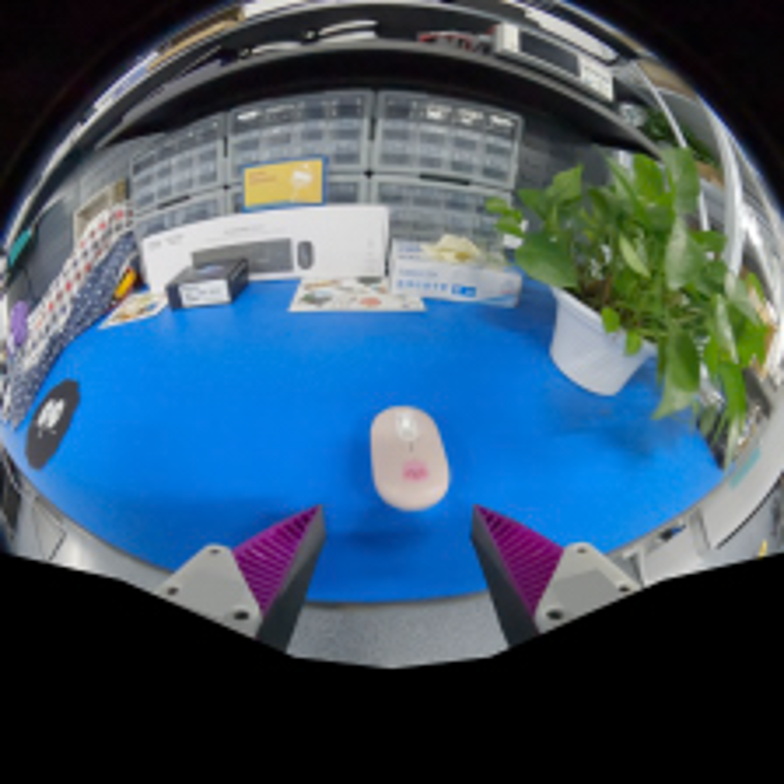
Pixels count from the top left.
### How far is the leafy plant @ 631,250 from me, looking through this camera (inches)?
Around 7.1in.

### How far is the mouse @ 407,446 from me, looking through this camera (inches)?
Around 9.3in.

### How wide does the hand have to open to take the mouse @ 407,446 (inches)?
2.2in, roughly.

